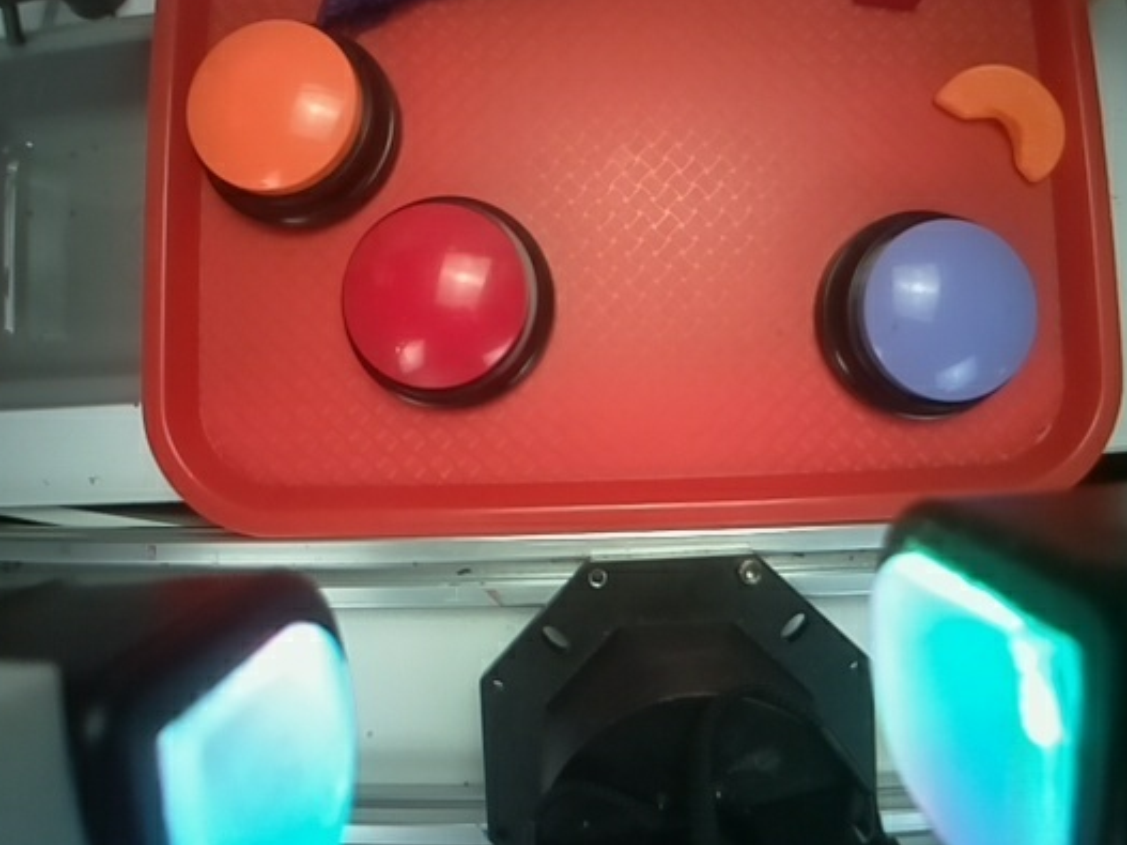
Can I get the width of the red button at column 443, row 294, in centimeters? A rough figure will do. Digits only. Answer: 8
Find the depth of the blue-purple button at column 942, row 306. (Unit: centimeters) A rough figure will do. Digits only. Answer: 27
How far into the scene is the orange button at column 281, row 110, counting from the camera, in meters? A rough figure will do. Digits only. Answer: 0.27
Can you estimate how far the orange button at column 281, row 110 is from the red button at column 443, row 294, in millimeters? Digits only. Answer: 99
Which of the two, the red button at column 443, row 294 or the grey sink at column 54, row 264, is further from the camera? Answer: grey sink
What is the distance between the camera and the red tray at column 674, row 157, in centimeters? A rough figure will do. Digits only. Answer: 30
